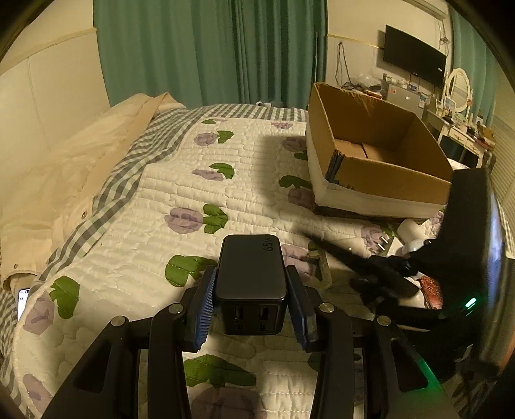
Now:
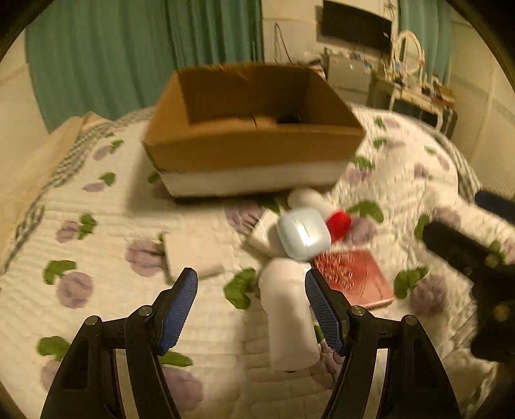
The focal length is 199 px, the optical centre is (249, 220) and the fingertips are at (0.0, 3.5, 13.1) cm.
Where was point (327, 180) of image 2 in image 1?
[424, 217]
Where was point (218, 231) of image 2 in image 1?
[359, 248]
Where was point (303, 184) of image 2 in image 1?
[411, 218]
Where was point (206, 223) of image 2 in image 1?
[348, 238]
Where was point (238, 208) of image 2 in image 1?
[368, 229]
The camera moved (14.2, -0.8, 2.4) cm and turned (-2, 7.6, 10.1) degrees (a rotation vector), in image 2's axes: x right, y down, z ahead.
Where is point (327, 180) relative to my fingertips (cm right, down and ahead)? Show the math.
Match in image 1: (424, 217)
Lens distortion: too large to triangulate
Depth by eye ≈ 22.8 cm
Right of the camera ≈ 9.6 cm
Down from the camera ≈ -5.0 cm
From the fingertips = (right, down, depth) - fingertips = (9.6, -5.0, 22.8) - (0.0, 3.5, 13.1) = (9.6, -8.5, 9.7) cm
If I closed now, would that point be between the fingertips? no
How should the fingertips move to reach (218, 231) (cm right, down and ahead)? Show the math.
Match in image 1: (359, 248)
Lens distortion: too large to triangulate
Depth by eye ≈ 21.4 cm
Right of the camera = (x - centre x) × depth / focal length = (218 - 249) × 21.4 / 199 = -3.3 cm
Down from the camera = (y - centre y) × depth / focal length = (231 - 220) × 21.4 / 199 = 1.2 cm
From the fingertips = (right, down, depth) - fingertips = (-3.3, 1.2, 21.4) - (0.0, 3.5, 13.1) = (-3.3, -2.3, 8.3) cm
If I closed now, would that point be between the fingertips? no
